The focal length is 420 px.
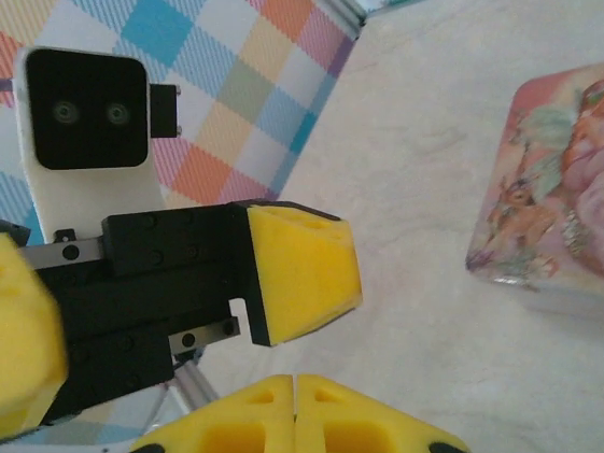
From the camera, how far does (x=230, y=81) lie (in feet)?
2.447

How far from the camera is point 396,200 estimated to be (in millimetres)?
541

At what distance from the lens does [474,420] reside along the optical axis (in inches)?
14.31

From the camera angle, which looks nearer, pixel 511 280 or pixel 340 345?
pixel 511 280

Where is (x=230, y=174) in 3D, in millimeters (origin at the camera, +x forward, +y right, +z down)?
(778, -131, -95)

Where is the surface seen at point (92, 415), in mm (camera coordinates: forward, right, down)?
(711, -366, 330)

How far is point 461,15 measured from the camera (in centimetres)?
59.7

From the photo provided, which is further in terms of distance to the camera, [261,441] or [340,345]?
[340,345]

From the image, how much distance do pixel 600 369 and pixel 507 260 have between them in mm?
108

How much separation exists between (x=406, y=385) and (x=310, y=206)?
0.330 m

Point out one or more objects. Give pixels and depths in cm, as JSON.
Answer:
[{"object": "tin", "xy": [562, 183], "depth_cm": 30.5}]

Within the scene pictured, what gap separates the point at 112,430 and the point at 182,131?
54.7 centimetres

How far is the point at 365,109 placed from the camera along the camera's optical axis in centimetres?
67.5

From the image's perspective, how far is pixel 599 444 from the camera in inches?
11.71

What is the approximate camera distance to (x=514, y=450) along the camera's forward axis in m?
0.332

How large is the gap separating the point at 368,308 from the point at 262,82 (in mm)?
480

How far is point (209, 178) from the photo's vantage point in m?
0.756

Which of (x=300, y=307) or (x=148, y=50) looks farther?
(x=148, y=50)
